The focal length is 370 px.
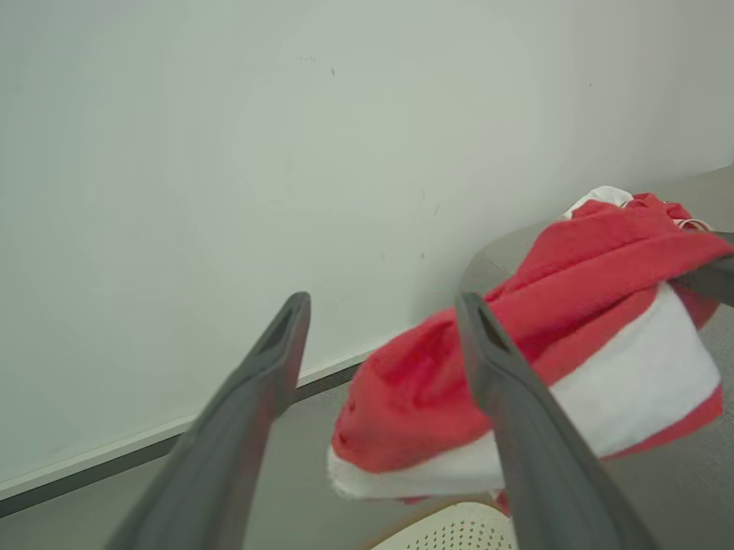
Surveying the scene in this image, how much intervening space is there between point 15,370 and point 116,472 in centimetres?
25.2

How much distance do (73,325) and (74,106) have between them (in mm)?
292

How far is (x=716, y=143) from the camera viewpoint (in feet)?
3.691

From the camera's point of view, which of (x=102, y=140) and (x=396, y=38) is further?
(x=396, y=38)

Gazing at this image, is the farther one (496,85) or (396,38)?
(496,85)

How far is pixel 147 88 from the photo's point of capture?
0.447 m

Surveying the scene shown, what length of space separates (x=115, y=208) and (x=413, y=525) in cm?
56.4

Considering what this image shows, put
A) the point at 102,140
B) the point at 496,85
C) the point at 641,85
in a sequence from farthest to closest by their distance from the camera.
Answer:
the point at 641,85 → the point at 496,85 → the point at 102,140

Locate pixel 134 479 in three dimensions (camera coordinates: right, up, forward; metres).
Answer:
(-0.388, -0.342, 0.605)

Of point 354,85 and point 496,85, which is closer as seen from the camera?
point 354,85

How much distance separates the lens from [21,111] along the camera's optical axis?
1.317ft

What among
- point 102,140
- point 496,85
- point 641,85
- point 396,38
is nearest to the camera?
point 102,140

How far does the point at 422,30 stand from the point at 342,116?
0.585ft

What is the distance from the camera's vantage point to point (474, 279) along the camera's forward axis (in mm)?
582

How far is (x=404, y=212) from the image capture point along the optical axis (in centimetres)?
70.9

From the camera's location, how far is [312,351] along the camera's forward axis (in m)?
0.756

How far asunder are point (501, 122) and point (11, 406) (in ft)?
3.091

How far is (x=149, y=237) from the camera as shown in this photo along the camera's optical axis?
51.9cm

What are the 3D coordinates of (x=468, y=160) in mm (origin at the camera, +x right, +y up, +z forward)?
(198, 222, 724)

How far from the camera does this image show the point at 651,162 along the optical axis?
1040 mm

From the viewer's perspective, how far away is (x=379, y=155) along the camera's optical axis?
2.070 feet

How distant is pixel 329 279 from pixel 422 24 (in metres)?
0.436

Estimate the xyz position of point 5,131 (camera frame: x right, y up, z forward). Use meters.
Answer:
(-0.392, 0.157, 0.402)
